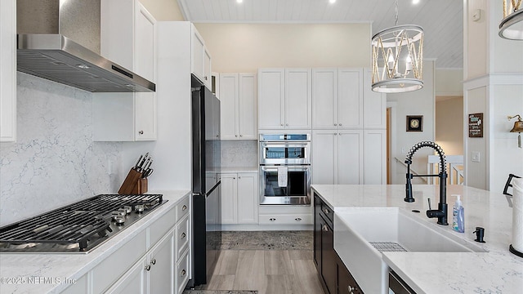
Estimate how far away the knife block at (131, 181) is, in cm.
223.0
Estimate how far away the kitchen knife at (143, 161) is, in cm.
230.3
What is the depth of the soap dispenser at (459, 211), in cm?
123.4
